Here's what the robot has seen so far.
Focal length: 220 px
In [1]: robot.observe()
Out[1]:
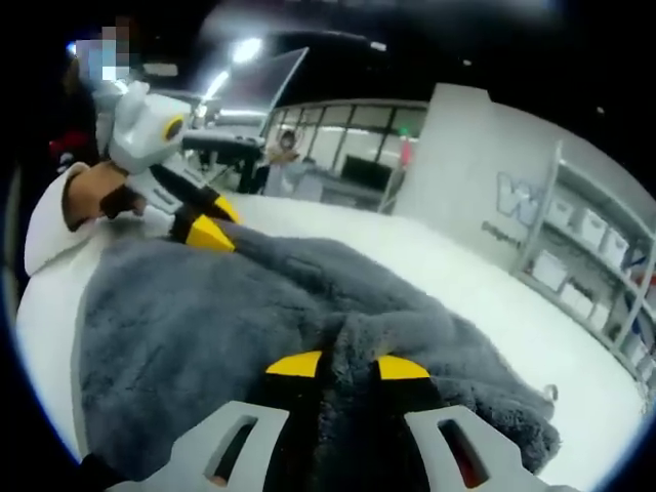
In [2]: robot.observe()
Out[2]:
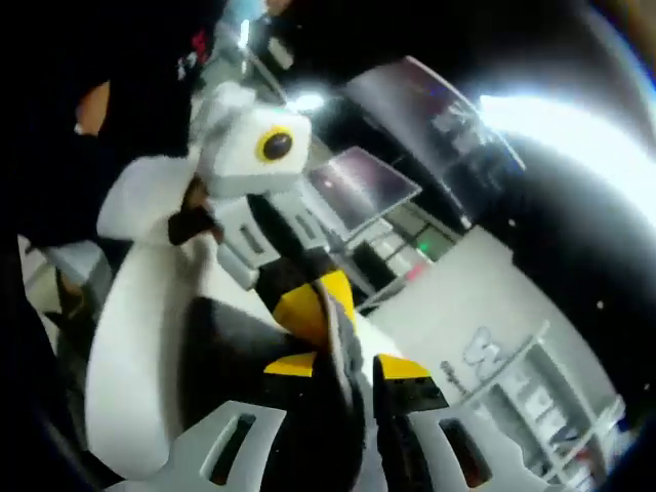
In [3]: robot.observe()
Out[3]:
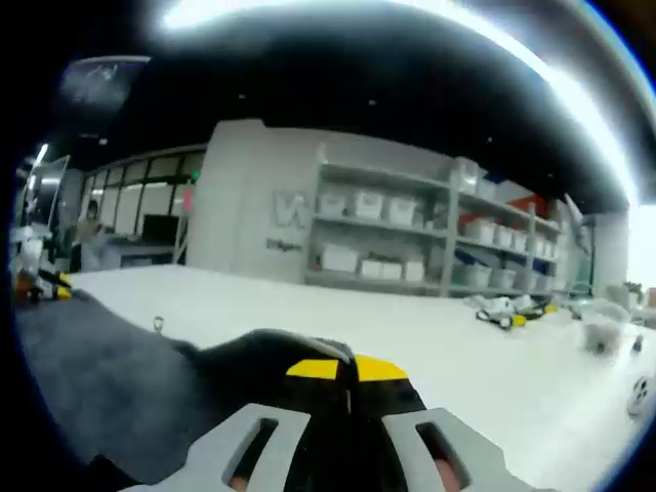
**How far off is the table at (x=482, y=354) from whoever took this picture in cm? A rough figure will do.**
~35 cm

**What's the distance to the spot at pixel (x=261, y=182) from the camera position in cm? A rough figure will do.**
~258 cm

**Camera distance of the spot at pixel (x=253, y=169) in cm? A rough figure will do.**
~254 cm

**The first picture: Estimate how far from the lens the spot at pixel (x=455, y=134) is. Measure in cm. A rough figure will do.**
~208 cm

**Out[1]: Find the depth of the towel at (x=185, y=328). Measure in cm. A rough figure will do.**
~10 cm

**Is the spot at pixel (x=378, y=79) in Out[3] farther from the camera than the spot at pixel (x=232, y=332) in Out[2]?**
Yes

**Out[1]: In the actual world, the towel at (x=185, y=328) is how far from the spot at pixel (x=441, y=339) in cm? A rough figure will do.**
~15 cm

